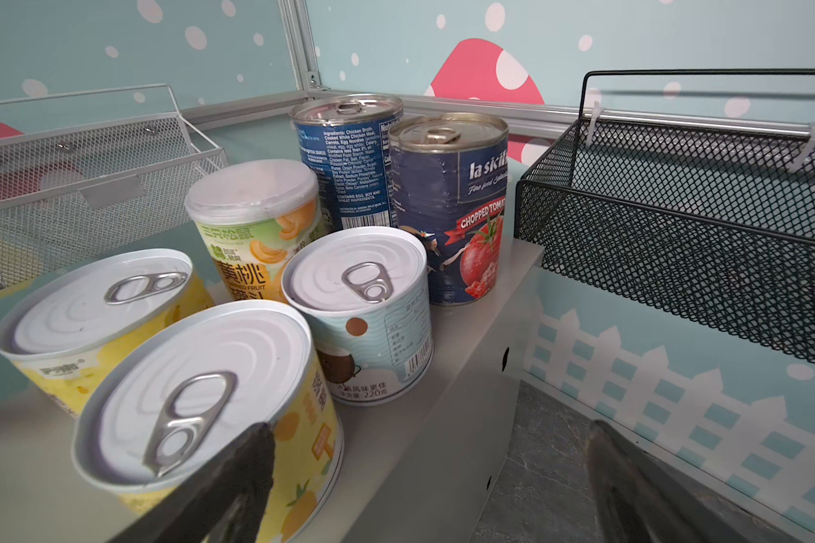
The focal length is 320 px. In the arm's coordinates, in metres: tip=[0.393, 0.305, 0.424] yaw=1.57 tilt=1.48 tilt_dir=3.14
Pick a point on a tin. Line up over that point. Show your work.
Tin: pixel (356, 282)
Where the gripper would land: (425, 447)
Gap right in the image ≈ -0.034 m
Gap up in the image ≈ 0.078 m
Image right, in the arm's axes = (cos(yaw), sin(yaw)) = (cos(1.57), sin(1.57)) = (0.001, 1.000)
Image up, in the arm's axes = (-sin(yaw), cos(yaw)) = (-1.000, 0.001)
Move = gap right × image right + gap up × image up = -0.034 × (0.001, 1.000) + 0.078 × (-1.000, 0.001) = (-0.078, -0.034) m
Goal = tip + move = (0.393, 0.305) + (-0.078, -0.034) = (0.315, 0.271) m
Length of the move = √((-0.078)² + (-0.034)²) = 0.085 m
Lined up to begin with (within 0.02 m)? 0.085 ≥ 0.02, so no
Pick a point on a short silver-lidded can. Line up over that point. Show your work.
Short silver-lidded can: pixel (343, 126)
Where the gripper would land: (425, 447)
Gap right in the image ≈ -0.052 m
Gap up in the image ≈ 0.173 m
Image right, in the arm's axes = (cos(yaw), sin(yaw)) = (cos(1.57), sin(1.57)) = (0.001, 1.000)
Image up, in the arm's axes = (-sin(yaw), cos(yaw)) = (-1.000, 0.001)
Move = gap right × image right + gap up × image up = -0.052 × (0.001, 1.000) + 0.173 × (-1.000, 0.001) = (-0.173, -0.052) m
Goal = tip + move = (0.393, 0.305) + (-0.173, -0.052) = (0.220, 0.253) m
Length of the move = √((-0.173)² + (-0.052)²) = 0.181 m
Lined up to begin with (within 0.02 m)? 0.181 ≥ 0.02, so no
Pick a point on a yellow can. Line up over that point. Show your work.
Yellow can: pixel (232, 363)
Where the gripper would land: (425, 447)
Gap right in the image ≈ -0.073 m
Gap up in the image ≈ 0.032 m
Image right, in the arm's axes = (cos(yaw), sin(yaw)) = (cos(1.57), sin(1.57)) = (0.001, 1.000)
Image up, in the arm's axes = (-sin(yaw), cos(yaw)) = (-1.000, 0.001)
Move = gap right × image right + gap up × image up = -0.073 × (0.001, 1.000) + 0.032 × (-1.000, 0.001) = (-0.032, -0.073) m
Goal = tip + move = (0.393, 0.305) + (-0.032, -0.073) = (0.361, 0.232) m
Length of the move = √((-0.032)² + (-0.073)²) = 0.080 m
Lined up to begin with (within 0.02 m)? 0.080 ≥ 0.02, so no
